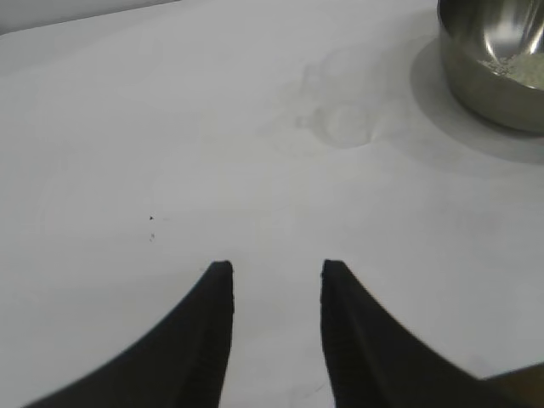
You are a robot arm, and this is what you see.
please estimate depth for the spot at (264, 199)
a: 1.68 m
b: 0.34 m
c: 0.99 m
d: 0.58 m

b

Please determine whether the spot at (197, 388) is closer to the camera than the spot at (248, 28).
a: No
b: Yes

b

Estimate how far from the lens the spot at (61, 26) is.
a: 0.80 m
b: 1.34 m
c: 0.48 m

c

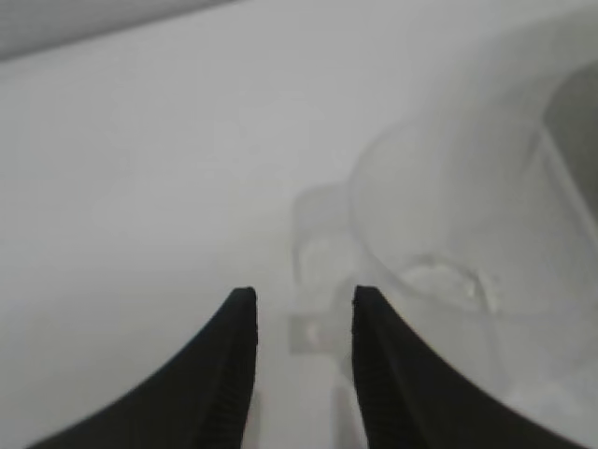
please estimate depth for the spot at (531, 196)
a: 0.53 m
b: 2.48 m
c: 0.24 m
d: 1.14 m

c

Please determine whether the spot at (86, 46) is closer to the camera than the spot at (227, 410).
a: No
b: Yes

a

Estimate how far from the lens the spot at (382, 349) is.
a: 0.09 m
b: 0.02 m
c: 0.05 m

a

